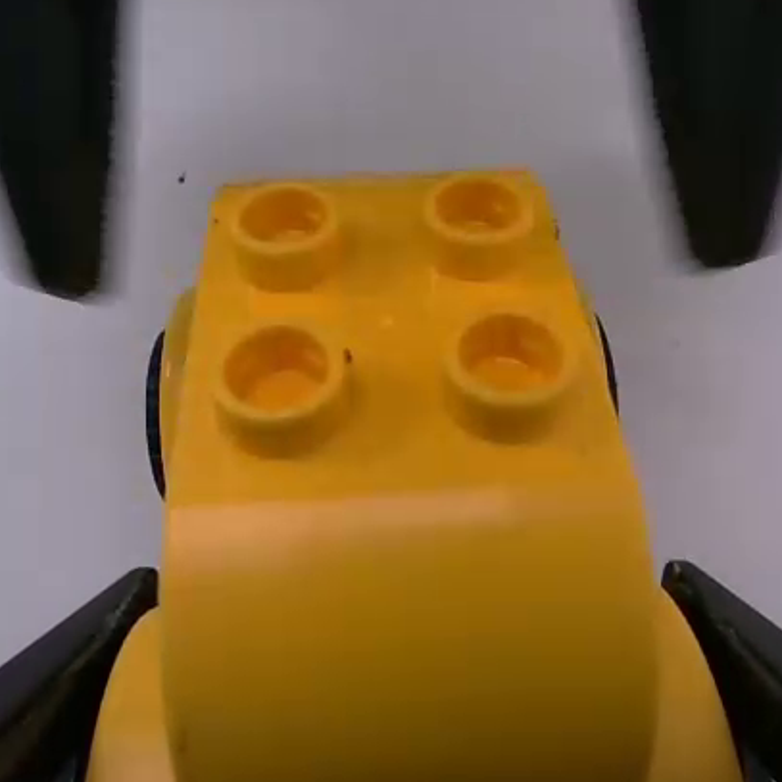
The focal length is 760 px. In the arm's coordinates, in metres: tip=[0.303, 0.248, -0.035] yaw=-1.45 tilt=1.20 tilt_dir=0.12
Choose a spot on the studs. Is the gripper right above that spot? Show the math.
Studs: pixel (283, 371)
Where the gripper would land: (415, 609)
Error right in the picture: about -0.010 m
Error up in the picture: about -0.001 m
Picture right, in the arm's axes = (cos(yaw), sin(yaw)) = (cos(-1.45), sin(-1.45)) = (0.121, -0.993)
Picture up, in the arm's axes = (-sin(yaw), cos(yaw)) = (0.993, 0.121)
Move = error right * picture right + error up * picture up = -0.010 * (0.121, -0.993) + (-0.001) * (0.993, 0.121) = (-0.002, 0.010) m
New position = tip + move = (0.303, 0.248) + (-0.002, 0.010) = (0.301, 0.258) m
Distance to move = sqrt((-0.002)^2 + 0.010^2) = 0.010 m
Lined up (within 0.02 m)? 0.010 < 0.02, so yes
